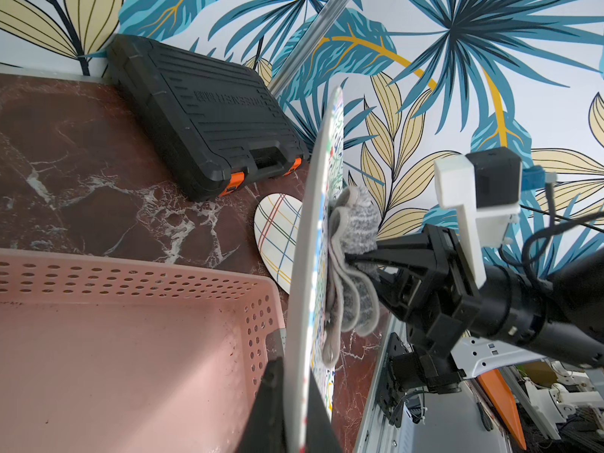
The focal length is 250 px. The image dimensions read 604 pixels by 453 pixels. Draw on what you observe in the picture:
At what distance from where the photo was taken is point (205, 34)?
511 mm

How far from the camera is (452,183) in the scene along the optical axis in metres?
0.183

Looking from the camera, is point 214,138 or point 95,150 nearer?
point 95,150

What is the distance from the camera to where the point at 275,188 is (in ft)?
2.023

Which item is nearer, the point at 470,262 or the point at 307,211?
the point at 307,211

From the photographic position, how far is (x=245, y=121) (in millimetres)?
514

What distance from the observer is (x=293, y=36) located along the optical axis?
0.709 m

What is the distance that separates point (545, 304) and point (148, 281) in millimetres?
358

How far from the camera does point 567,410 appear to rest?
109.5 centimetres

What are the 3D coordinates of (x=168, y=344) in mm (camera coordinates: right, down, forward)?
(-160, 133, 296)

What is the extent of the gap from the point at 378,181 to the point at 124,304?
0.700 m

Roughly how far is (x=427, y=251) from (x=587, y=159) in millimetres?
632

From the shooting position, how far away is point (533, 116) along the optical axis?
593mm

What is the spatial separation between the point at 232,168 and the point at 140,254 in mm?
185

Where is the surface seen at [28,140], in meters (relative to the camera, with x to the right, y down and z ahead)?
(-0.336, -0.099, 0.290)

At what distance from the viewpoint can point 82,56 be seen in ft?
1.258

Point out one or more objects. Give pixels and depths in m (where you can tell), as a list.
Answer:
- grey fluffy cloth [353,220]
- squiggle plate [311,236]: 0.069 m
